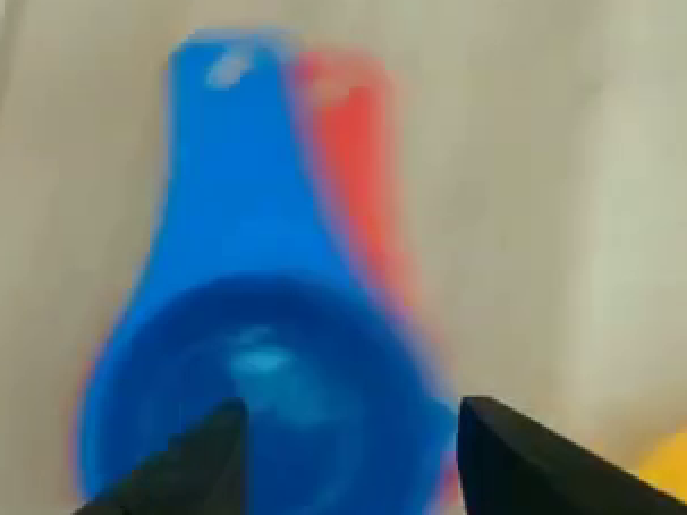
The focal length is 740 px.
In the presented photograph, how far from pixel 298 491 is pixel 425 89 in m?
0.14

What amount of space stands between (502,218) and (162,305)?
0.13m

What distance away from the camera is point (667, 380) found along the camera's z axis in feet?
0.82

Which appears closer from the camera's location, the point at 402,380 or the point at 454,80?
the point at 402,380

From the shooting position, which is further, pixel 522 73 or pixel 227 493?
pixel 522 73

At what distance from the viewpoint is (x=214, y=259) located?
162 mm

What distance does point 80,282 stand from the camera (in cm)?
20.8

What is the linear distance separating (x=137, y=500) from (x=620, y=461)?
20.6 centimetres

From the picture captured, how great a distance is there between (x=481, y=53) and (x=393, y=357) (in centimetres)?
13.2

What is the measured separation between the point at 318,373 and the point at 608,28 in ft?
0.57

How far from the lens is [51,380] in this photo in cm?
20.0

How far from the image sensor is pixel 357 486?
175 mm

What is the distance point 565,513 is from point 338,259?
0.10m

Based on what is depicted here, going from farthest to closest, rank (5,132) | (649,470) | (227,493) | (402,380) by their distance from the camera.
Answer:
(649,470) → (5,132) → (402,380) → (227,493)

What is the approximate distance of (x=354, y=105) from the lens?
0.19 metres

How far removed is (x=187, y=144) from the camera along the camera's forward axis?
17.2 centimetres

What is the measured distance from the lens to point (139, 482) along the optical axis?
7.3 cm

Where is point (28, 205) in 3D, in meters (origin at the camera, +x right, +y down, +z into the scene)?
(-0.093, -0.015, 0.209)

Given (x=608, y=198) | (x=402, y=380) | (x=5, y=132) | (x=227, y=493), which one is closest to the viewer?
(x=227, y=493)

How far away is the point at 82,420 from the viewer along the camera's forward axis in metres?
0.15

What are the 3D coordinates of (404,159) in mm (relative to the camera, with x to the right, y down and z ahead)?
(19, -31, 242)

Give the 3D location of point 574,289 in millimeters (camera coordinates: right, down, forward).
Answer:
(75, 11, 247)

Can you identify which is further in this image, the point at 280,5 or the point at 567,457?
the point at 280,5
